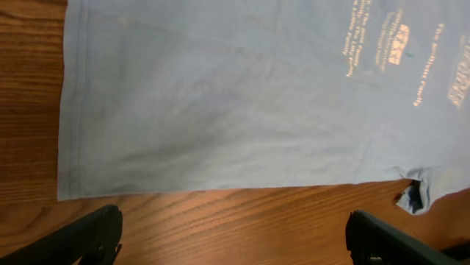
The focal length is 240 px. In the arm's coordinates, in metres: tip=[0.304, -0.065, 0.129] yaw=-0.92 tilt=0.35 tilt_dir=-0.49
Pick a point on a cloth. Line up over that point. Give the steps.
Cloth: pixel (229, 93)
Where the gripper would land: (187, 125)
Gap right in the picture ≈ 0.040 m
Gap up in the picture ≈ 0.028 m
Picture right, in the arm's axes = (cos(yaw), sin(yaw)) = (cos(-0.92), sin(-0.92)) = (0.606, -0.796)
Picture up, in the arm's axes = (-sin(yaw), cos(yaw)) = (0.796, 0.606)
Move = gap right × picture right + gap up × picture up = 0.040 × (0.606, -0.796) + 0.028 × (0.796, 0.606) = (0.047, -0.015) m
Target = tip + move = (0.304, -0.065) + (0.047, -0.015) = (0.351, -0.080) m
Length of the move = √(0.047² + (-0.015)²) = 0.049 m
Lined up to begin with (within 0.02 m)? 0.049 ≥ 0.02, so no
